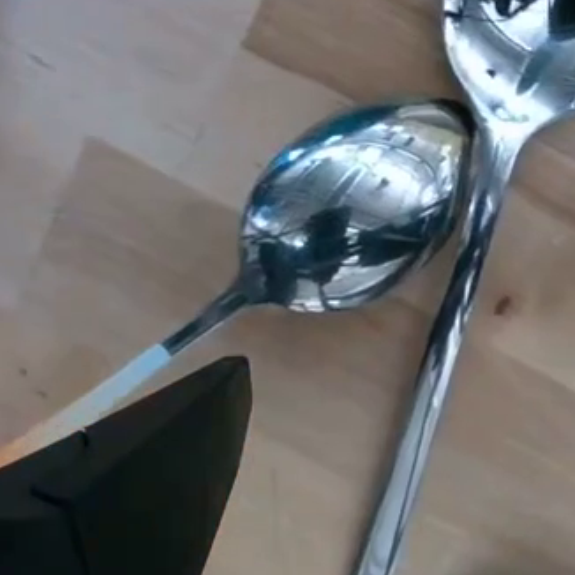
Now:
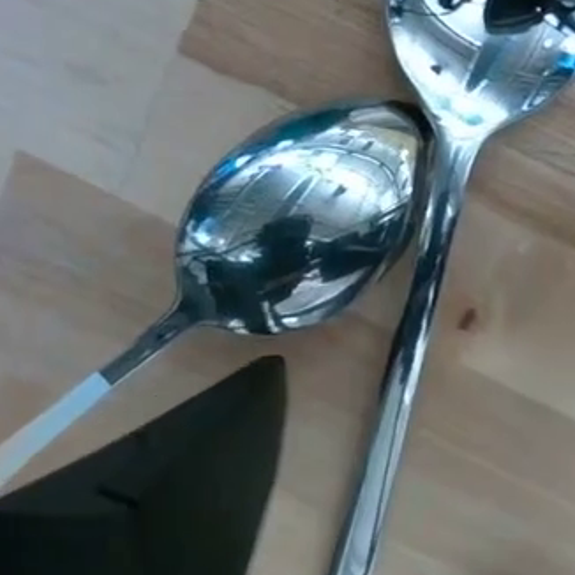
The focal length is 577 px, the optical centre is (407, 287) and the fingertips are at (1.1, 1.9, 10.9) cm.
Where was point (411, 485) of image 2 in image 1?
[443, 460]
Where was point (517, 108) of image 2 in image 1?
[562, 109]
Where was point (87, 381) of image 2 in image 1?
[147, 352]
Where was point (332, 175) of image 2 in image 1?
[377, 169]
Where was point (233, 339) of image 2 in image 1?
[282, 318]
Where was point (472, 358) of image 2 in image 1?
[506, 343]
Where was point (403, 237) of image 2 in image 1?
[446, 228]
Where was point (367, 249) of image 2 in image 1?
[407, 239]
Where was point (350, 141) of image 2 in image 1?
[393, 137]
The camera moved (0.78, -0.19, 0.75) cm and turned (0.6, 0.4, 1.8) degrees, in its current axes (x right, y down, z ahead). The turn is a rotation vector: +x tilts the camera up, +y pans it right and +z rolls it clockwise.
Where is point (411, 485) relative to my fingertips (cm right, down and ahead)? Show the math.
Match in image 1: (443, 460)
Lens distortion: small
Corrected for the turn = (443, 460) rotated by (-0.6, -0.4, -1.8) degrees = (445, 465)
Parallax in x = 445 - 411 = 34 px
Pixels from centre = 445 - 407 = 38 px
Depth = (focal length * move right - pixels from centre * move ahead) / parallax = (577 * 0.78 - 38 * 0.75) / 34 = (450.06 - 28.5) / 34 = 421.56 / 34 = 12.4 cm
Right of the camera = (x - centre x) * depth / focal length = (411 - 407) * 12.4 / 577 = 0.1 cm
Down from the camera = (y - centre y) * depth / focal length = (485 - 287) * 12.4 / 577 = 4.3 cm
From the fingertips = (right, down, depth) - fingertips = (0.1, 4.3, 12.4) - (1.1, 1.9, 10.9) = (-1.0, 2.4, 1.5) cm
Between the fingers? no
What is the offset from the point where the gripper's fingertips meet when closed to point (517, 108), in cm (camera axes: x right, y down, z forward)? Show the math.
Match in image 1: (562, 109)
Lens distortion: small
Corrected for the turn = (562, 109) rotated by (-0.6, -0.4, -1.8) degrees = (552, 111)
Parallax in x = 552 - 517 = 35 px
Pixels from centre = 552 - 407 = 145 px
Depth = (focal length * move right - pixels from centre * move ahead) / parallax = (577 * 0.78 - 145 * 0.75) / 35 = (450.06 - 108.75) / 35 = 341.31 / 35 = 9.8 cm
Right of the camera = (x - centre x) * depth / focal length = (517 - 407) * 9.8 / 577 = 1.9 cm
Down from the camera = (y - centre y) * depth / focal length = (108 - 287) * 9.8 / 577 = -3.0 cm
From the fingertips = (right, down, depth) - fingertips = (1.9, -3.0, 9.8) - (1.1, 1.9, 10.9) = (0.8, -4.9, -1.1) cm
Between the fingers? no
